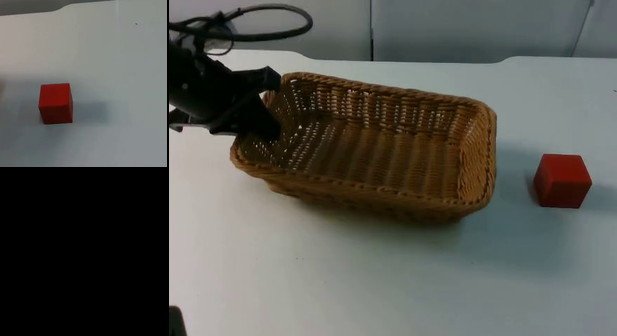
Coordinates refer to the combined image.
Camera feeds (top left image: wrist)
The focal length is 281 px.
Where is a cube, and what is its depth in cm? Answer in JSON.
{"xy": [55, 103], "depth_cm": 45.1}
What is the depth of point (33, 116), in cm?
49.8
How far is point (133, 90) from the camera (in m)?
0.529
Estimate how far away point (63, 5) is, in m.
0.788
